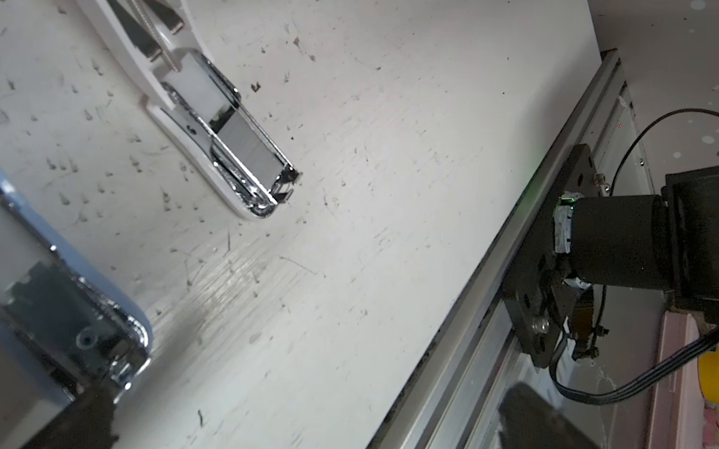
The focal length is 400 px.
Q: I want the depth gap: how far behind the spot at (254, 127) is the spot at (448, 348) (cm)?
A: 11.1 cm
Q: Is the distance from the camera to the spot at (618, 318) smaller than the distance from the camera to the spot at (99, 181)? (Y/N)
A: N
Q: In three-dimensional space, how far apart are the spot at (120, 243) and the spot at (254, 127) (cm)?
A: 5.5 cm
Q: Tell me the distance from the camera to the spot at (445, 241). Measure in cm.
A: 24.4 cm
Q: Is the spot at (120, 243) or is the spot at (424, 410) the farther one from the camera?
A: the spot at (424, 410)
